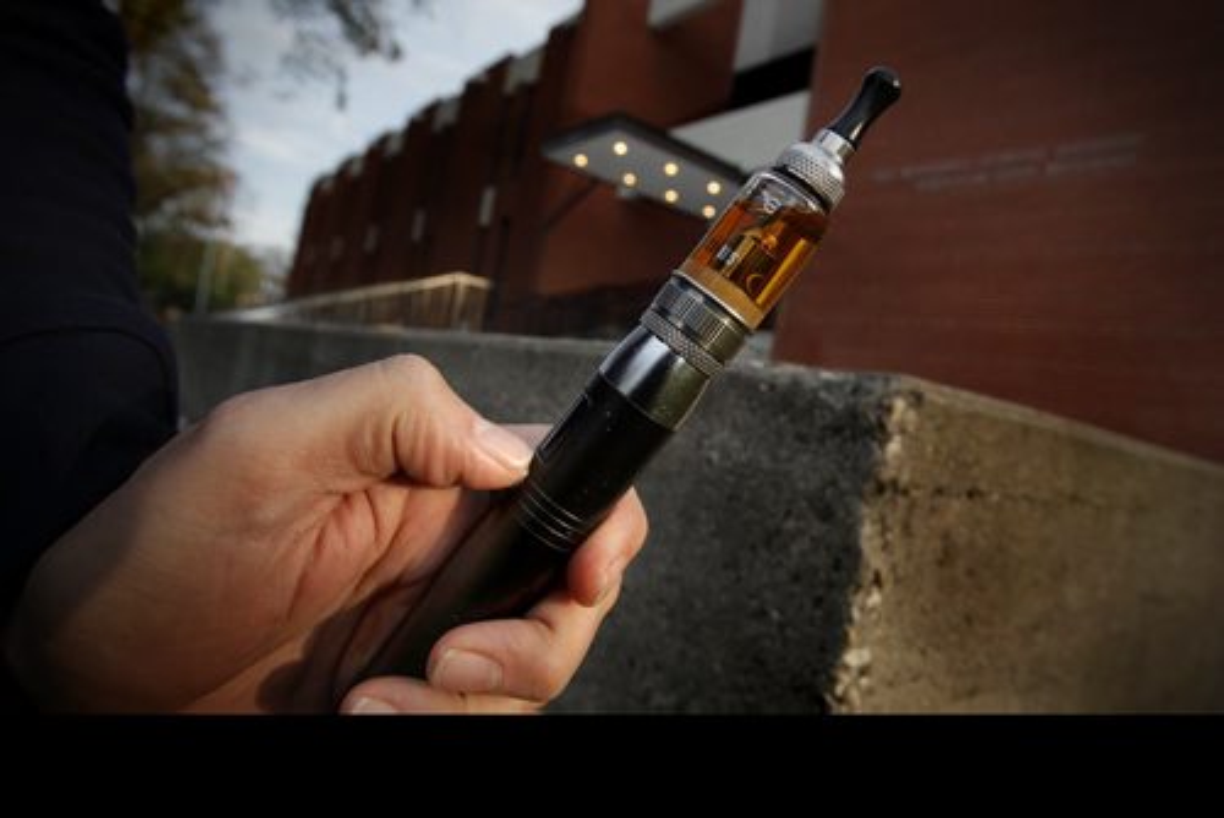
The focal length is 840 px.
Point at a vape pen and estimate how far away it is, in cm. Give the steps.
Location: (642, 388)
Endpoints: (407, 672), (897, 79)
Size in pixels = √((897 - 407)² + (672 - 79)²) = 769 px
Actual size ≈ 14.8 cm
Distance from the camera = focal length × actual size / size in pixels = 840 × 14.8 / 769 = 16.2 cm
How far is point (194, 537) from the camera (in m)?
0.22
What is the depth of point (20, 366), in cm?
21.8
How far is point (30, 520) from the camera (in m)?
0.21
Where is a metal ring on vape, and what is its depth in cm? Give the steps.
Location: (701, 319)
Endpoints: (662, 290), (738, 348)
Size in pixels = √((738 - 662)² + (348 - 290)²) = 96 px
Actual size ≈ 1.8 cm
Distance from the camera = focal length × actual size / size in pixels = 840 × 1.8 / 96 = 15.8 cm
